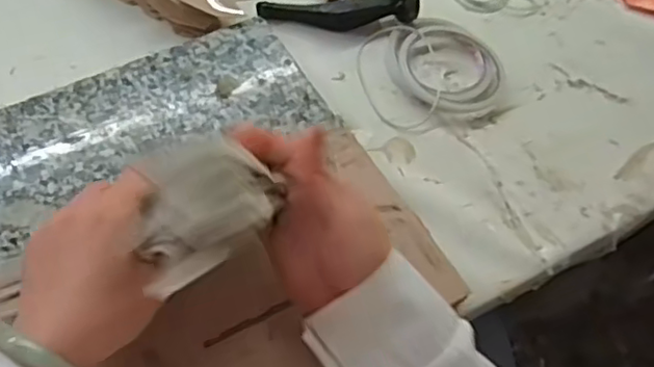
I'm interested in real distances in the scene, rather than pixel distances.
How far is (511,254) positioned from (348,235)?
0.642 ft

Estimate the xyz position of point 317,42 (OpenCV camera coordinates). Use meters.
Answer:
(-0.010, -0.127, 0.583)

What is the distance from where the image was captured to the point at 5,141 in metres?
0.44

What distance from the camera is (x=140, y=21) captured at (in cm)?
55.2

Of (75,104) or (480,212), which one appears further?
(480,212)

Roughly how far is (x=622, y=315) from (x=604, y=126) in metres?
0.87

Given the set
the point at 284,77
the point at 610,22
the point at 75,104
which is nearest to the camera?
the point at 75,104

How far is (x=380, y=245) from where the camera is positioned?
0.37 meters

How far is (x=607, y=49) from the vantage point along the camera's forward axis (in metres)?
0.66

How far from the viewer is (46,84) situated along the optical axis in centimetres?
49.9

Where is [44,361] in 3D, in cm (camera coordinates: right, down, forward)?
(-13.6, 8.7, 29.9)

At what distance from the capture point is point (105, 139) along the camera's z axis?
46.4 cm

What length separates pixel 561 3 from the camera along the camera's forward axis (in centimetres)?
67.9

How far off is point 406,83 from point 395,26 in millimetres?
62

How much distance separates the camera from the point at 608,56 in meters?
0.66

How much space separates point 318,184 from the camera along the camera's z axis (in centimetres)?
36.7

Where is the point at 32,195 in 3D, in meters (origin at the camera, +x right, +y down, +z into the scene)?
(-0.208, 0.010, 0.430)

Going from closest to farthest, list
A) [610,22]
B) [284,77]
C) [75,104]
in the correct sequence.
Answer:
[75,104]
[284,77]
[610,22]

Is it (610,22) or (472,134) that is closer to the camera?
(472,134)

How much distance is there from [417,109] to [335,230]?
229 mm

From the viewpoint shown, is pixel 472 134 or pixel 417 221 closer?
pixel 417 221

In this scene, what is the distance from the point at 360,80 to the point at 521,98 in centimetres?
14.0

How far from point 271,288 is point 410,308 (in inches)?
4.12
